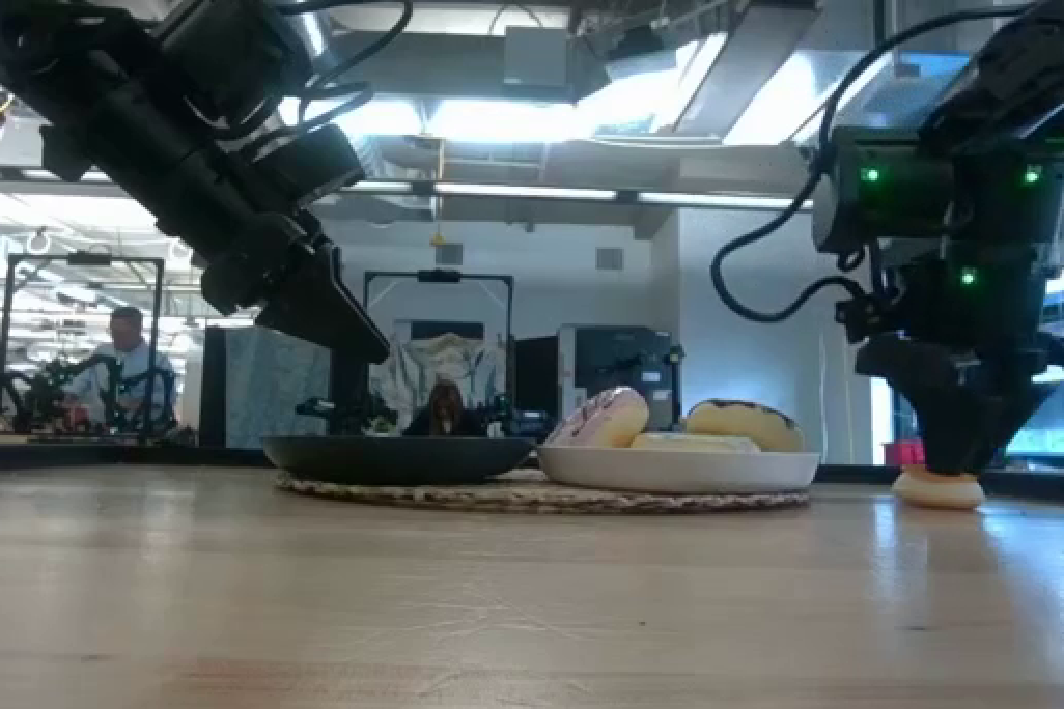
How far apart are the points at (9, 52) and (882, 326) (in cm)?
54.0
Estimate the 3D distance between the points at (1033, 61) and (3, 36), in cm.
55.5
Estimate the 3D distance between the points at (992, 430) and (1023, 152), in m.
0.174
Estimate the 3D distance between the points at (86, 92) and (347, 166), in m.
0.154
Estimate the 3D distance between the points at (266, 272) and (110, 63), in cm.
19.2
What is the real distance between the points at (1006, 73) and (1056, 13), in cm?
5.4
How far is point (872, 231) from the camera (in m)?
0.413
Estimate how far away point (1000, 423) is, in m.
0.437
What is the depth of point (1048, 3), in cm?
38.6
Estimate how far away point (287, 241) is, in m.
0.325
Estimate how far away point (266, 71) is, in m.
0.391
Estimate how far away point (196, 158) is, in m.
0.375
